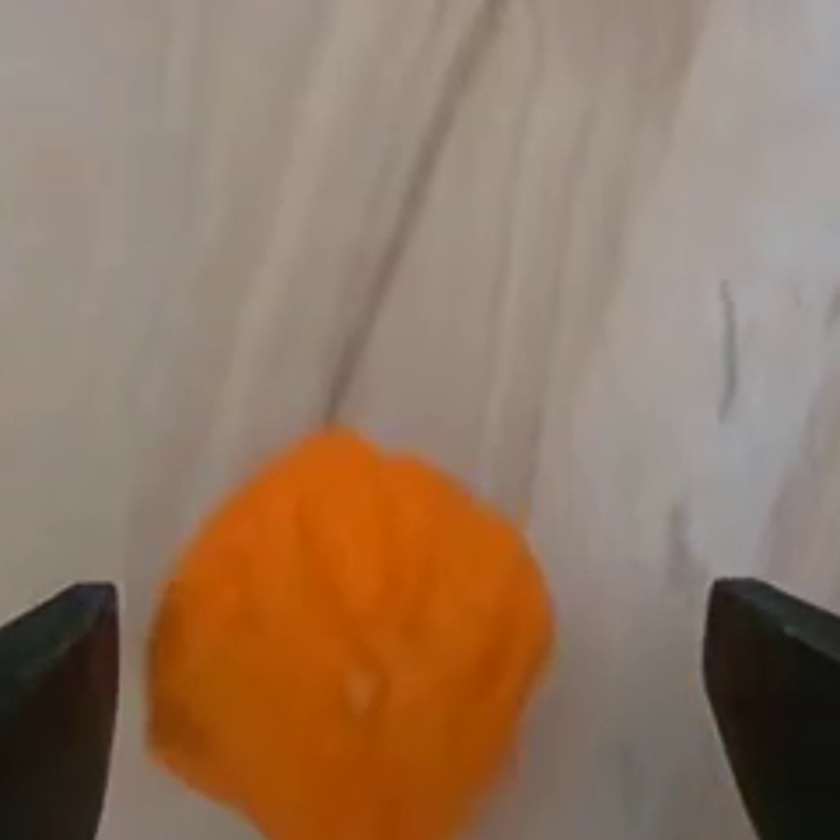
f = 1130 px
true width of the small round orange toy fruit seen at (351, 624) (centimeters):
3.5
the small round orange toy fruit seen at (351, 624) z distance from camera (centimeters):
9.8
